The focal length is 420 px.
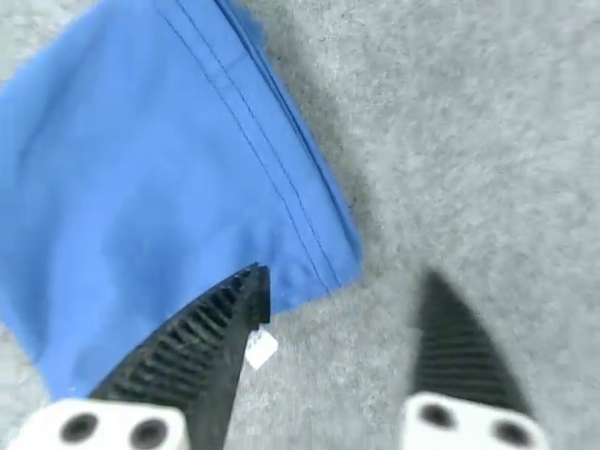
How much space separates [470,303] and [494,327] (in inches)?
0.73

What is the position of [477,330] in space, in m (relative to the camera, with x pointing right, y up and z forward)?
(0.043, -0.026, 0.101)

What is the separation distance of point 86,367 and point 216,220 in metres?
0.086

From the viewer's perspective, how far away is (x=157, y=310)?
184 mm

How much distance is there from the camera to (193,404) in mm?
81

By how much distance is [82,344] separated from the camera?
188 mm

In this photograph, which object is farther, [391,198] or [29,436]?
[391,198]

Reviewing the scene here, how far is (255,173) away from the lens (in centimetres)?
17.8

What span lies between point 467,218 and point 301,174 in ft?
0.288

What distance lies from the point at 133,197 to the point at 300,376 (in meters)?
0.121

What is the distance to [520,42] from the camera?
0.627 feet

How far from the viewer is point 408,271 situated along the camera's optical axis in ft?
0.689

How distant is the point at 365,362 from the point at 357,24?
162 millimetres

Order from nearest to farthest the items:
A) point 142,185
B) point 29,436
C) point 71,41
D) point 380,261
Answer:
point 29,436 → point 71,41 → point 142,185 → point 380,261

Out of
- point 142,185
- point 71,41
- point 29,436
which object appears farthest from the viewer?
point 142,185

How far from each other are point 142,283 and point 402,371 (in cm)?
13.6

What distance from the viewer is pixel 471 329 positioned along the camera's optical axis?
0.101 meters

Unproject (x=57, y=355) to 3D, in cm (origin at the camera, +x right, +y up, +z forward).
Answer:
(-10.7, -6.1, 19.3)

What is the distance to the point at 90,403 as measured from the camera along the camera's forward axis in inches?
3.01

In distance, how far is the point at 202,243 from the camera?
18.6 cm

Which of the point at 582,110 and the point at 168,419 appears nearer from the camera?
the point at 168,419

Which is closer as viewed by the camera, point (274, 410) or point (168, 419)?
point (168, 419)

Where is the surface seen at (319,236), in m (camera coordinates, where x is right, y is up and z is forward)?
(0.010, -0.007, 0.180)
